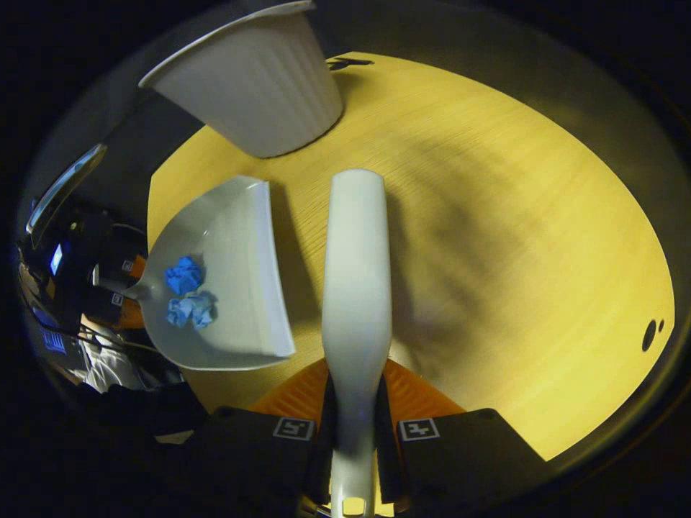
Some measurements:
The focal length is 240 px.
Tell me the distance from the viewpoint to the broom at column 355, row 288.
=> approximately 0.100 m
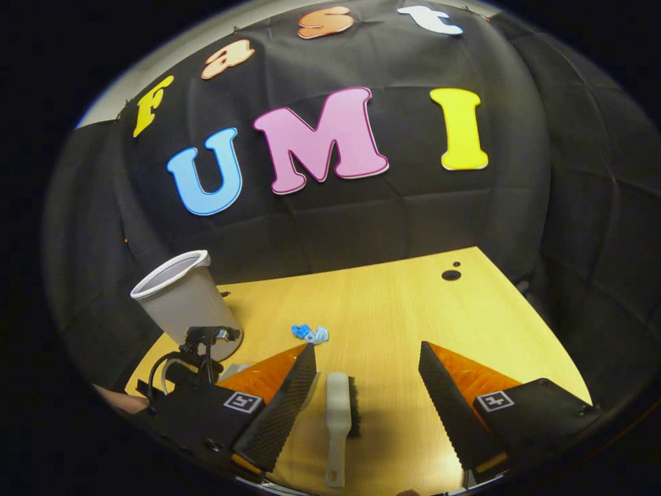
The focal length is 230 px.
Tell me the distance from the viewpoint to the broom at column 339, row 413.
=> approximately 0.203 m
